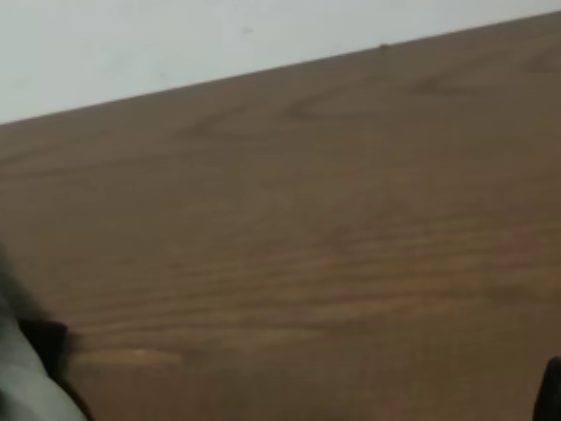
Now determine: point [110, 379] or point [20, 150], which is farther from the camera? point [20, 150]
Let me know the depth of point [44, 108]. Roughly is fine. 24 in
Point [157, 198] is how far from the camera? Roughly is fine. 18 in
What's the depth to point [447, 400]? Roughly is fine. 11 in
Along the viewing direction, how far away is point [322, 280]? Roughly is fine. 14 in
